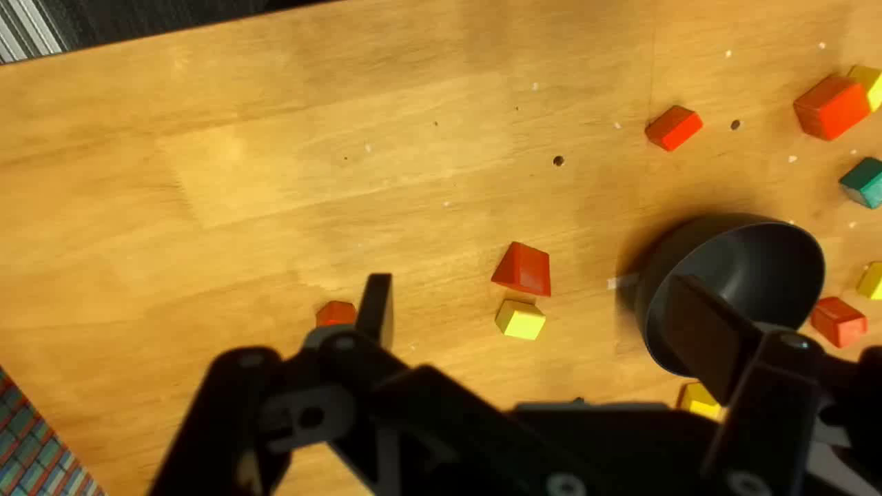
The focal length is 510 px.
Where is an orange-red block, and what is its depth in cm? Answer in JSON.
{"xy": [521, 274], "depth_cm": 44.8}
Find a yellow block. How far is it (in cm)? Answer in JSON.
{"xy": [519, 317], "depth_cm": 47.5}
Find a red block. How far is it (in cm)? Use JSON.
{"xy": [837, 321], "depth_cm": 53.2}
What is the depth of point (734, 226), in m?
0.42
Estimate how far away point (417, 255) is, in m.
0.46
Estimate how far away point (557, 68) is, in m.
0.40
